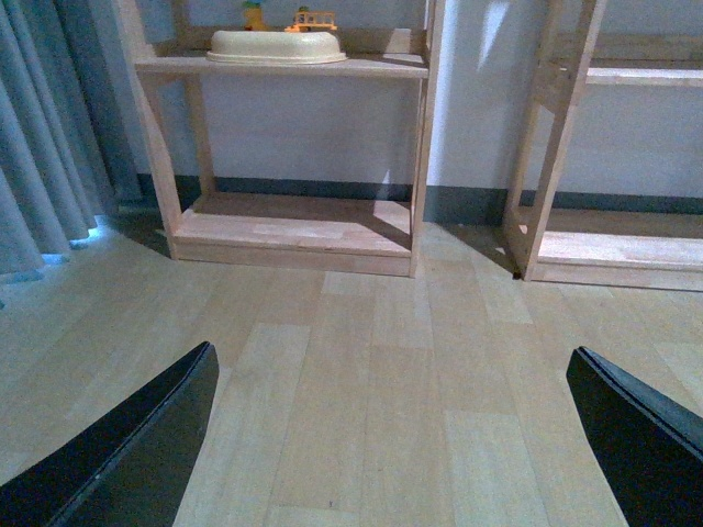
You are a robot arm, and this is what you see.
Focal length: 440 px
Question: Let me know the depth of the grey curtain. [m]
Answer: about 1.011 m

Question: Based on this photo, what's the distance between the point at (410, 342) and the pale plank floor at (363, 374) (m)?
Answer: about 0.132 m

